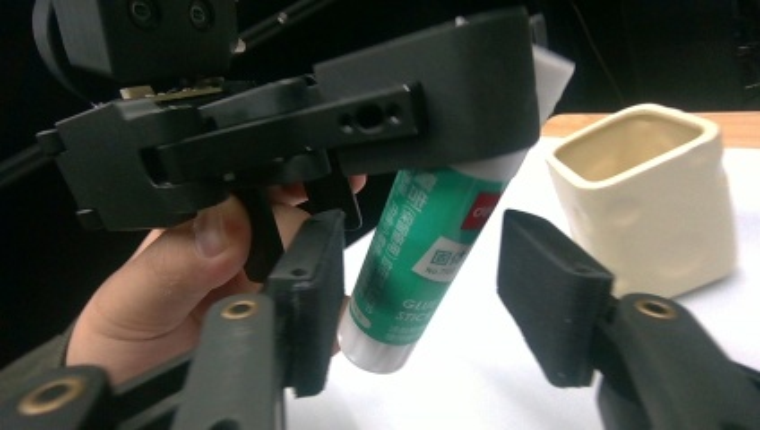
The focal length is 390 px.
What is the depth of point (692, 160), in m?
0.212
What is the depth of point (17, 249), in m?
0.945
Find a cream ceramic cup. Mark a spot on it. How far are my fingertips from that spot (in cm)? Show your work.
Where the fingertips would meet: at (410, 237), depth ≈ 11.2 cm
Cream ceramic cup: at (640, 180), depth ≈ 21.6 cm
Forward = object depth − fingertip depth = 21.6 − 11.2 = 10.4 cm
Right of the fingertips ≈ 13.7 cm
Down from the fingertips ≈ -2.6 cm
Distance = √(forward² + right² + down²) = √(10.4² + 13.7² + (-2.6)²) = 17.4 cm
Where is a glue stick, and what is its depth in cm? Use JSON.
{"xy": [441, 199], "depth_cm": 8.7}
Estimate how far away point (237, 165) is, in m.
0.063
